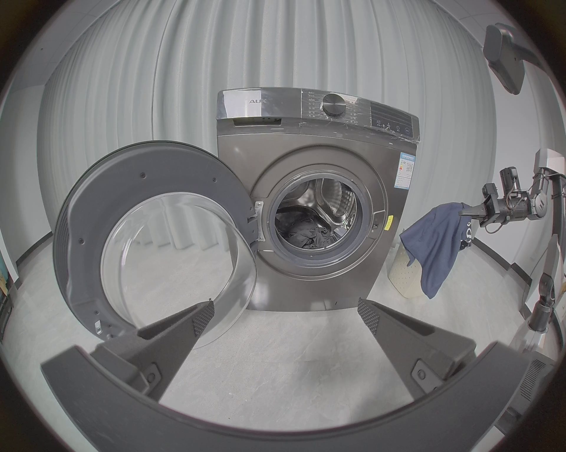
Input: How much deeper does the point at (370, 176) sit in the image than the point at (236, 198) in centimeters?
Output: 6.4
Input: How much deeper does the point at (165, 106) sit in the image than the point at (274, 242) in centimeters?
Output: 14.1
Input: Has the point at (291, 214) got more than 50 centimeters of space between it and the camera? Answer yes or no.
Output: Yes
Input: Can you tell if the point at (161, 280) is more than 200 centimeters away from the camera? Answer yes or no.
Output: No
